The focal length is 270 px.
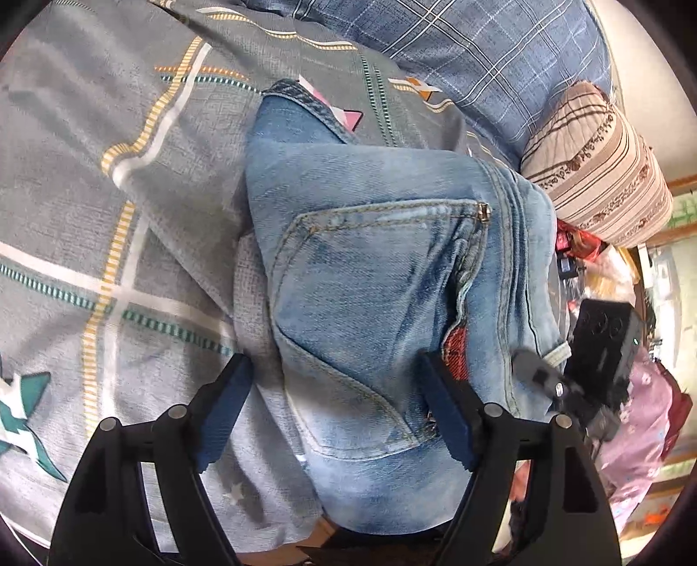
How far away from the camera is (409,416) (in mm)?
105

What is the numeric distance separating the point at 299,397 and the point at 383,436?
0.137 feet

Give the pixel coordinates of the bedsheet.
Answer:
(87, 183)

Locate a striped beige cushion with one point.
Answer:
(601, 161)

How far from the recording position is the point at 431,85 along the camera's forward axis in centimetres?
33.3

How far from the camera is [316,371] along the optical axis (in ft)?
0.364

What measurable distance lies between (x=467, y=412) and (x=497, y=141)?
0.581 m

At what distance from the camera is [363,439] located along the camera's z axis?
105mm

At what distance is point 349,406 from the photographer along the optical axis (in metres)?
0.106

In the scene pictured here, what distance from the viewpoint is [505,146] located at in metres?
0.438

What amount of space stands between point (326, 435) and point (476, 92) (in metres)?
0.545

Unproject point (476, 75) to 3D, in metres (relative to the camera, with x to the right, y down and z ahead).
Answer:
(0.240, -0.371, 0.313)

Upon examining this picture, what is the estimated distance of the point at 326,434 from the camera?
0.107m

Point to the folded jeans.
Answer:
[384,279]

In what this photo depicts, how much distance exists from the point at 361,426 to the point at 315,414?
2.1cm

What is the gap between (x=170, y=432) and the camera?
2.12 inches

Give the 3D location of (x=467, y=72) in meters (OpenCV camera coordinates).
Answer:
(0.221, -0.370, 0.311)
